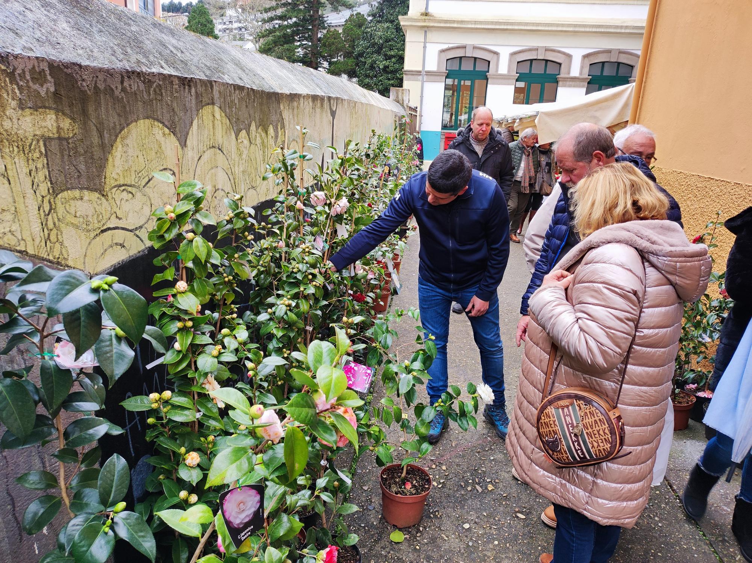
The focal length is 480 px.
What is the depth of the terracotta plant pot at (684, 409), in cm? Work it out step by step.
Edges: (686, 391), (674, 430)
Real size ~ 28.8 cm
Size in pixels = sqrt((686 - 674)**2 + (430 - 391)**2) = 41 px
Depth = focal length * real size / size in pixels = 480 * 28.8 / 41 = 337.2 cm
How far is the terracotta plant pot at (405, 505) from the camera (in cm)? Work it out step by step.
Edges: (399, 463), (399, 527)
Real size ~ 33.1 cm
Size in pixels = 527 - 463 = 64 px
Depth = focal length * real size / size in pixels = 480 * 33.1 / 64 = 248.2 cm
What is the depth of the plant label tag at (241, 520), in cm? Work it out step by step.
Edges: (236, 487), (236, 548)
Real size ~ 14.2 cm
Size in pixels = 548 - 487 = 61 px
Depth = focal length * real size / size in pixels = 480 * 14.2 / 61 = 111.7 cm
